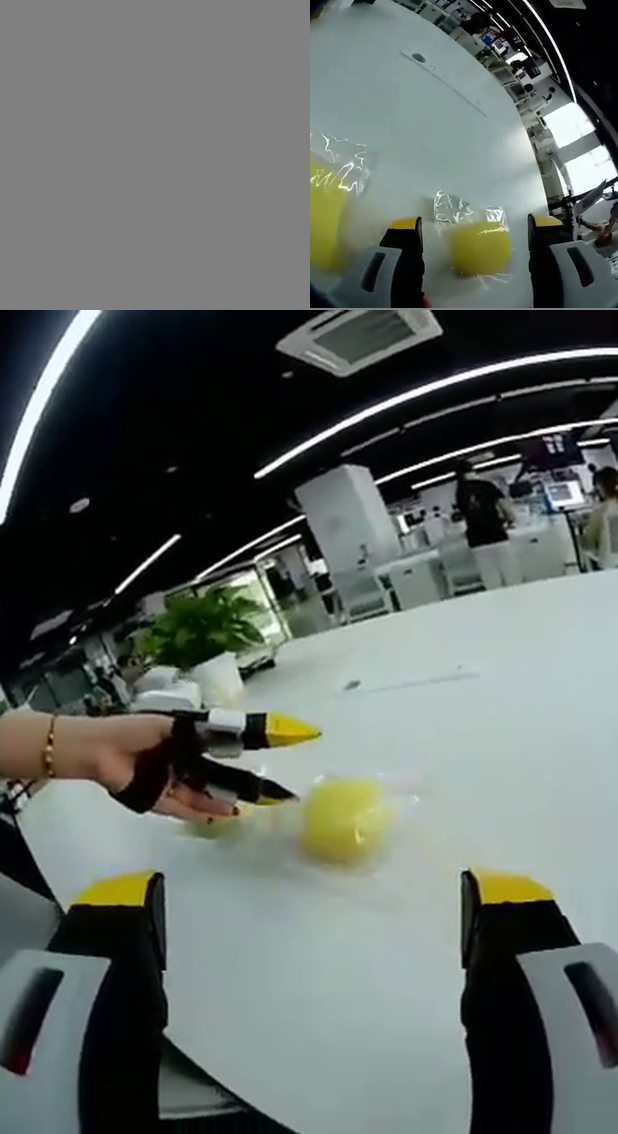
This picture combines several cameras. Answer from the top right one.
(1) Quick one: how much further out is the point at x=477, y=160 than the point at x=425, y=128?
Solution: 6.4 cm
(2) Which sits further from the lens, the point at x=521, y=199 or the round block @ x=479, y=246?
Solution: The point at x=521, y=199
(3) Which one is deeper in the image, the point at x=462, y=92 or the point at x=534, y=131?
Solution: The point at x=534, y=131
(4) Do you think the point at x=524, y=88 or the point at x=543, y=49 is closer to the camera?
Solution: The point at x=524, y=88
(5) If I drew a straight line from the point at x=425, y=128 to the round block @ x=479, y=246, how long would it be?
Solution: 17.0 cm
